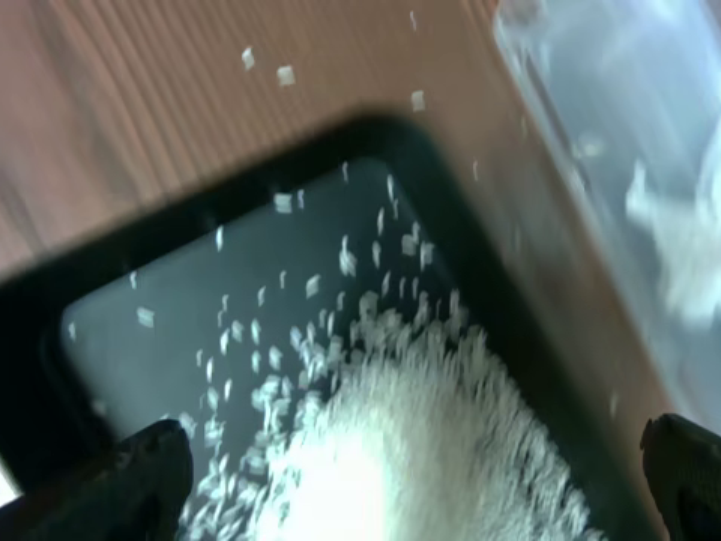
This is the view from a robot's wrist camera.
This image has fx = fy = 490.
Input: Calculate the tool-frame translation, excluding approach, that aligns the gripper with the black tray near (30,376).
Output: It's 152 mm to the left and 50 mm down.
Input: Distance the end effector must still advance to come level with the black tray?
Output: 83 mm in the pointing direction.
